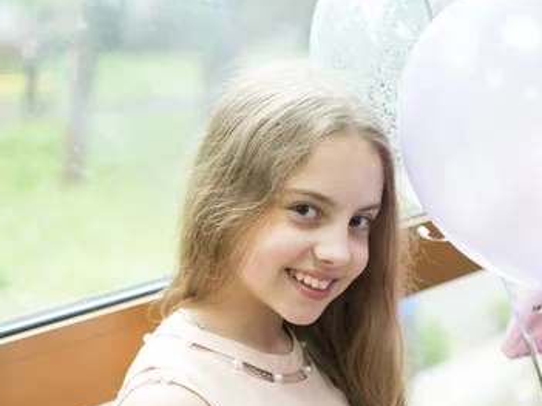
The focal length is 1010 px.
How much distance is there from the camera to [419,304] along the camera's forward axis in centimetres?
211

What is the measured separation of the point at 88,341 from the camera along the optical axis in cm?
141

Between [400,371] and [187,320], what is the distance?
31cm

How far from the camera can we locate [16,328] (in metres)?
1.39

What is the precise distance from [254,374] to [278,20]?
769 mm

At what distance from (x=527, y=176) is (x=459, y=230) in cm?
12

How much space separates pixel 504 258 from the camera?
118 centimetres

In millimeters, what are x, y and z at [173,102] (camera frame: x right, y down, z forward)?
(-155, -161, 1644)

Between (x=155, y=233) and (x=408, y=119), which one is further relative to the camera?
(x=155, y=233)

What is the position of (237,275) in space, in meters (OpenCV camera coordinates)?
(-0.04, 0.08, 1.16)

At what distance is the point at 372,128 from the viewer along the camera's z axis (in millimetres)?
1175

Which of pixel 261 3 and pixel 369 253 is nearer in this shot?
pixel 369 253

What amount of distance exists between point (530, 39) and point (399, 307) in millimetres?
399

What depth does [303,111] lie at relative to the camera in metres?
1.14

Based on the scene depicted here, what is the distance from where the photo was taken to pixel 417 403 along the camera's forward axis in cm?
212

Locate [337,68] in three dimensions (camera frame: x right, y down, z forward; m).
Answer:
(0.09, -0.18, 1.38)

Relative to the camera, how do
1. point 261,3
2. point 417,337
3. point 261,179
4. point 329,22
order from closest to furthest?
point 261,179, point 329,22, point 261,3, point 417,337

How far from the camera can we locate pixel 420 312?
6.95 ft

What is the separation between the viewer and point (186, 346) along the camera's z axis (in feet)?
3.77

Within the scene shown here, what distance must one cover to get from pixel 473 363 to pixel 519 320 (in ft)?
2.65

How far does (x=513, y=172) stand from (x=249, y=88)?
1.05 ft

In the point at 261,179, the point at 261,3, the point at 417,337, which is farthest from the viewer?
the point at 417,337
